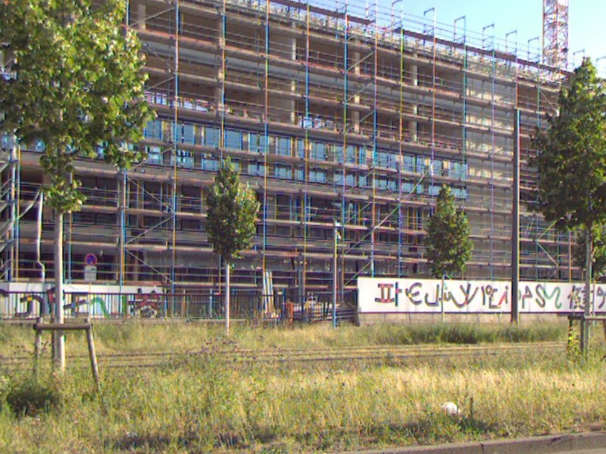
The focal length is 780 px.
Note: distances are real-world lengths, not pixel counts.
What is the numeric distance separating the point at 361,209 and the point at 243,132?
1016cm

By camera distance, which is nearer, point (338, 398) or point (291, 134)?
point (338, 398)

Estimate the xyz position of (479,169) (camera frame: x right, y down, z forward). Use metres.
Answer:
(14.21, -4.39, 63.44)

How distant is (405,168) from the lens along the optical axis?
56771mm

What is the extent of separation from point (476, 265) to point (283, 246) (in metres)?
19.2

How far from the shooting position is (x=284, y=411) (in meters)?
8.17

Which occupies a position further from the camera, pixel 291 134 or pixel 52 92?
pixel 291 134

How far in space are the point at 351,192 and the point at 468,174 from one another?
446 inches

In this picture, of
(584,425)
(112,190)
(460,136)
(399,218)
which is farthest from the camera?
(460,136)

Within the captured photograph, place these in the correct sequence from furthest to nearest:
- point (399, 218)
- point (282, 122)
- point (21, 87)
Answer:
point (399, 218) → point (282, 122) → point (21, 87)

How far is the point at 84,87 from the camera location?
9.17m

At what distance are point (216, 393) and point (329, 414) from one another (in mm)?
1377

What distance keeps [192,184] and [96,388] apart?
139 ft

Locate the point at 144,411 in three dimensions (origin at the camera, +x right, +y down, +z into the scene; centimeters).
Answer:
(-155, 175, 760)

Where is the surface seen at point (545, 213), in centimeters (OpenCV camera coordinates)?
(456, -23, 1480)

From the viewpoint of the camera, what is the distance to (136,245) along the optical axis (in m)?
47.1

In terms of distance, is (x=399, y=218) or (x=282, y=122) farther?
(x=399, y=218)

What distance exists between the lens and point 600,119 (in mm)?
14726

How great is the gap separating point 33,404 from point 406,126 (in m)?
52.9

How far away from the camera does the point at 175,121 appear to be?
4701cm

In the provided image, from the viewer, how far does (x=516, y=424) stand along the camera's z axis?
759 cm

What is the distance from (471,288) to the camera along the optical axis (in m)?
52.7

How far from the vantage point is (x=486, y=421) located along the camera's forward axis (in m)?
7.50
